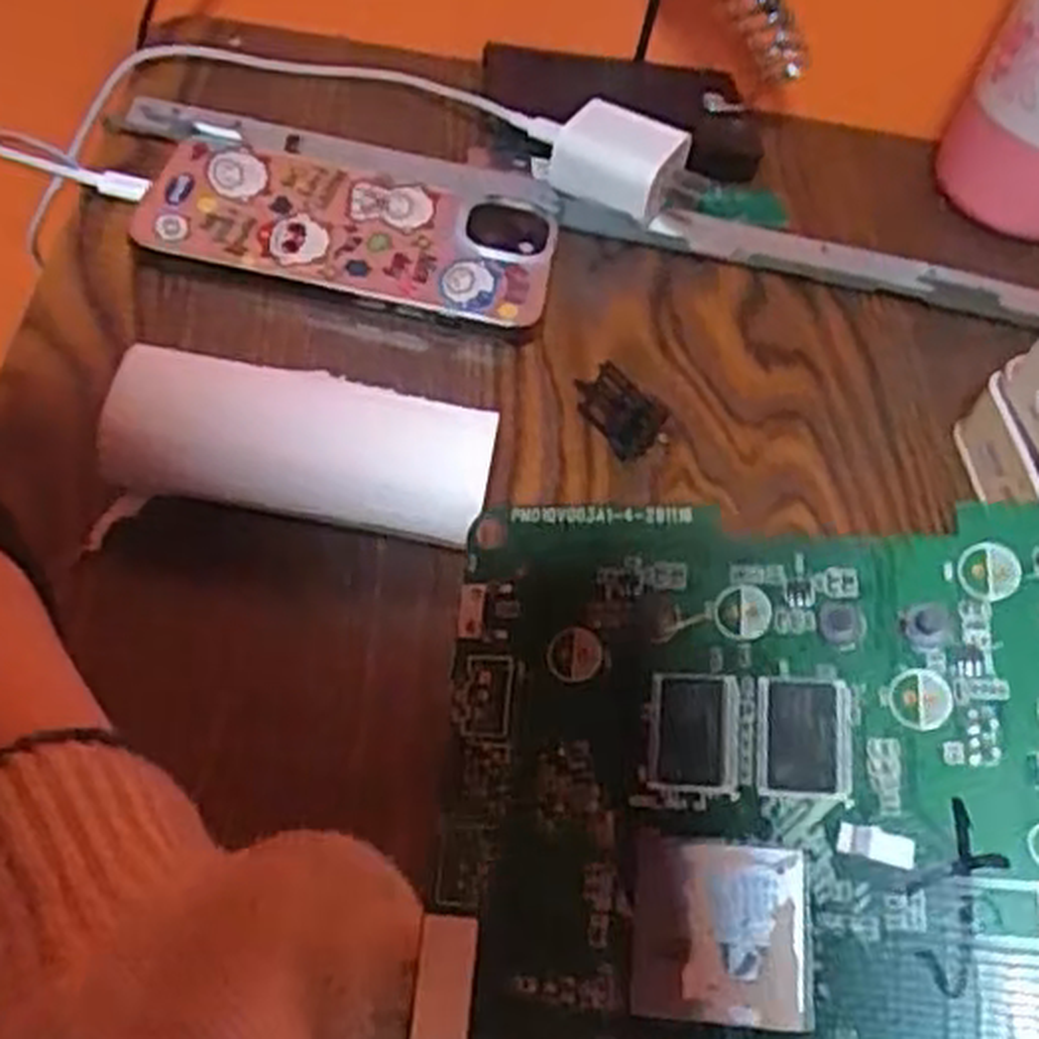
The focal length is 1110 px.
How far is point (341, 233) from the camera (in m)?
0.408
